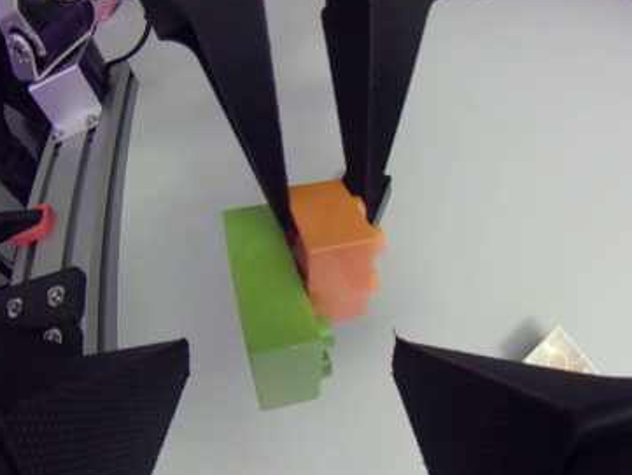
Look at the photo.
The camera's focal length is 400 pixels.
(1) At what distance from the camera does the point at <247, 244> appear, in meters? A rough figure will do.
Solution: 0.12m
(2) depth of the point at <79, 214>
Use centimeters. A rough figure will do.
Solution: 25cm
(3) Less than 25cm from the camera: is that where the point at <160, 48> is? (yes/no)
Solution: no
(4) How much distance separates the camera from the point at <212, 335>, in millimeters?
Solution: 237mm
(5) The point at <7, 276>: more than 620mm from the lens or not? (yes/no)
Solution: no
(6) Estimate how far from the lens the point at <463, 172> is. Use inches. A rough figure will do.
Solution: 11in
